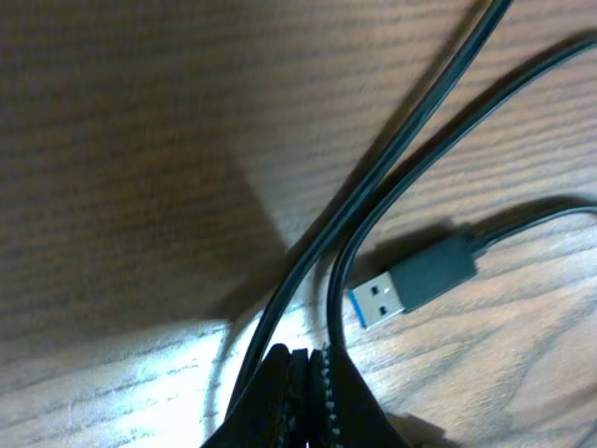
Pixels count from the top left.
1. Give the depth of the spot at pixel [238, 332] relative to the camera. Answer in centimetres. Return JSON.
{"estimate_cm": 11.0}
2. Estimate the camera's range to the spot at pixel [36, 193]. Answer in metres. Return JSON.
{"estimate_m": 0.088}
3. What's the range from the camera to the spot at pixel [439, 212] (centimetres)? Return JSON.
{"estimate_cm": 12.2}
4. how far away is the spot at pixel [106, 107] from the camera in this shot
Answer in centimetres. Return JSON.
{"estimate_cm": 8.8}
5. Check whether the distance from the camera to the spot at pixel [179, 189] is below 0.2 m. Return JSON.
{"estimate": true}
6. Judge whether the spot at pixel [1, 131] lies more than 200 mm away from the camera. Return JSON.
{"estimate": false}
